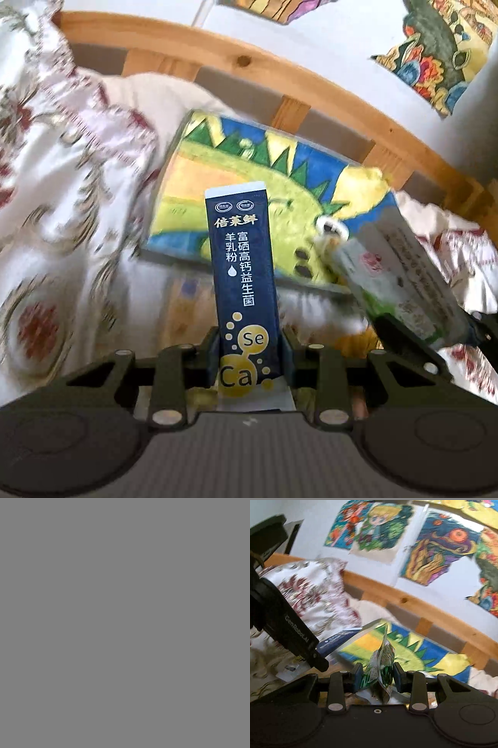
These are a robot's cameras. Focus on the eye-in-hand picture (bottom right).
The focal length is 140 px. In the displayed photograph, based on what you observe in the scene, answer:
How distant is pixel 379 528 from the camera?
60.0 centimetres

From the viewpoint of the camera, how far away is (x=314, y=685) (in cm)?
7.5

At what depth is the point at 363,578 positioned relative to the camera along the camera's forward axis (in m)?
0.595

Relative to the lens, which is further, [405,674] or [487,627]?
[487,627]

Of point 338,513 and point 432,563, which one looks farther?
point 338,513

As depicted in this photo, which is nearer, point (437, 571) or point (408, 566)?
point (437, 571)

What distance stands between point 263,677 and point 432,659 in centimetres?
45.1

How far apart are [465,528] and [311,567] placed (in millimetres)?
661

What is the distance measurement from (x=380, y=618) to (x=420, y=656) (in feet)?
0.669

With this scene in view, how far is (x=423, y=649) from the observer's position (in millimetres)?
445

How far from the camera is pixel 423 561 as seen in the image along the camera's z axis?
52.9 cm

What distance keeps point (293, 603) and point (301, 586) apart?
6.9cm

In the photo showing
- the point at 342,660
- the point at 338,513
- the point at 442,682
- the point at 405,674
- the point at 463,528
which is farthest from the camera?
the point at 338,513

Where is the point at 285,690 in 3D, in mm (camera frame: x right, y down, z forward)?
(-50, 36, 62)

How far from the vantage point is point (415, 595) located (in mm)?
562

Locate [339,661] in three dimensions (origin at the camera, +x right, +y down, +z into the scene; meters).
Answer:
(-0.080, 0.086, 0.318)

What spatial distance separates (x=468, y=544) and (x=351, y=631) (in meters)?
0.580

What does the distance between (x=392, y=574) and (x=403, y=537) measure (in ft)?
0.624

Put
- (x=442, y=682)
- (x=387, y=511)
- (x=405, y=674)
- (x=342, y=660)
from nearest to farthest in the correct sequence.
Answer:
1. (x=442, y=682)
2. (x=405, y=674)
3. (x=342, y=660)
4. (x=387, y=511)

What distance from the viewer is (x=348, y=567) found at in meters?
0.702

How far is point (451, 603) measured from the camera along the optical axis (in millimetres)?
496

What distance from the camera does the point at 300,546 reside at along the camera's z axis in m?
0.917

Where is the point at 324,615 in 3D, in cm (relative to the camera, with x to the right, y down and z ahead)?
(-15.5, -2.6, 42.8)
